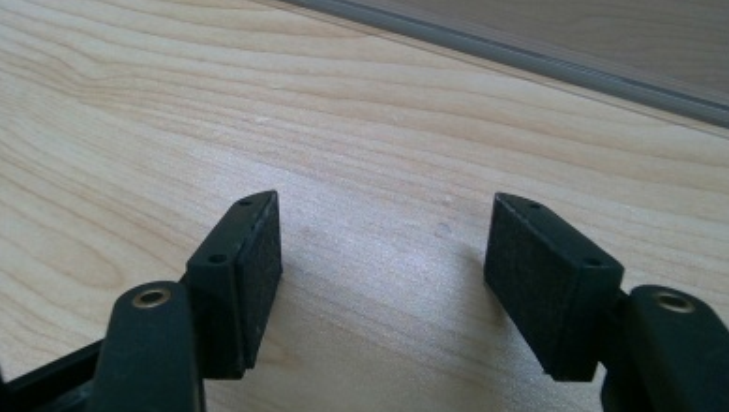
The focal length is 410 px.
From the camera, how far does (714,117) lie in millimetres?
135

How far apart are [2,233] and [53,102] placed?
49mm

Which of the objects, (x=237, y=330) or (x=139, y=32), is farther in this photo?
(x=139, y=32)

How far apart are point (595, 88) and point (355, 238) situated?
0.100m

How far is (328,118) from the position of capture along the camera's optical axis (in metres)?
0.132

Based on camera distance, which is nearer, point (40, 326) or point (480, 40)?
point (40, 326)

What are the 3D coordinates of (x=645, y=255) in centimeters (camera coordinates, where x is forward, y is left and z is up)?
(11.1, -7.6, -1.3)

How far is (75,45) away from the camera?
0.147m

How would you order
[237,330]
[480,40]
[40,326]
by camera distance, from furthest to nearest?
1. [480,40]
2. [40,326]
3. [237,330]

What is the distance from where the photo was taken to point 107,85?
13.7 centimetres

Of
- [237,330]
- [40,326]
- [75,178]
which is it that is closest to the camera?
[237,330]

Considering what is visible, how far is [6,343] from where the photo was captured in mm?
94

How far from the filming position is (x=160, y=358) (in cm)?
4.9

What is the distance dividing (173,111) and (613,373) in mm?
135

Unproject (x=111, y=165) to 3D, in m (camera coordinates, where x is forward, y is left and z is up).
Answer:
(0.121, 0.077, 0.012)

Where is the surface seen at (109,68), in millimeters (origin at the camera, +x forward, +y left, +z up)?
(141, 91, 49)

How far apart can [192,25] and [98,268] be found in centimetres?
9.9

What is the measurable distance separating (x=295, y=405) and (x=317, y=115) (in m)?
0.086

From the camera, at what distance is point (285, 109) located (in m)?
0.134

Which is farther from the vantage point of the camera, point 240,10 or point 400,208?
point 240,10

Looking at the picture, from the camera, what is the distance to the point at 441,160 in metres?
0.125

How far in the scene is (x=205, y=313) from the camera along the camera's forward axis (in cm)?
6.3
